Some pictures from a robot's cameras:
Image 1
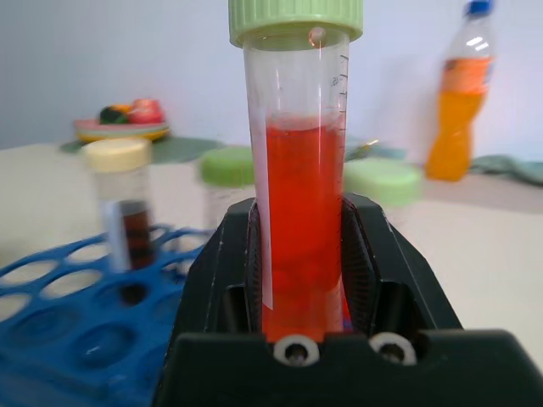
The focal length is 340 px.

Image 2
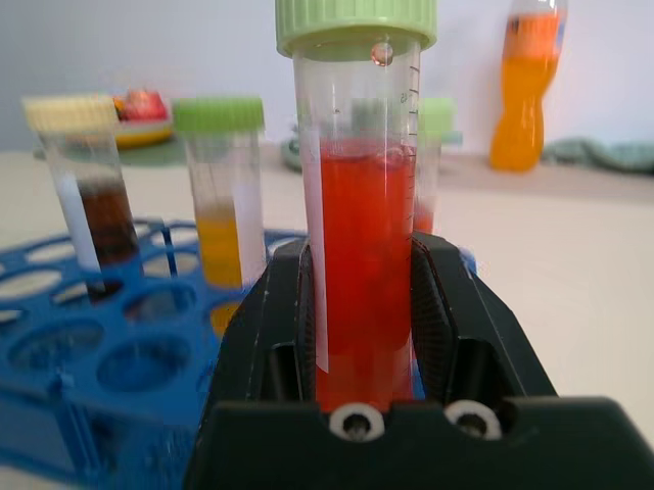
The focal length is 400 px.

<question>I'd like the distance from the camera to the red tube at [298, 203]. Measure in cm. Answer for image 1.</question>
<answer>Approx. 8.7 cm.</answer>
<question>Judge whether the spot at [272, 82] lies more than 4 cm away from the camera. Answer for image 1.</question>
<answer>Yes.</answer>
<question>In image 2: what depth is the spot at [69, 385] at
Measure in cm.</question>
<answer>Approx. 11.7 cm.</answer>
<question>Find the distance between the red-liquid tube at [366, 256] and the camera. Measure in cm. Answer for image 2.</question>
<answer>Approx. 8.7 cm.</answer>
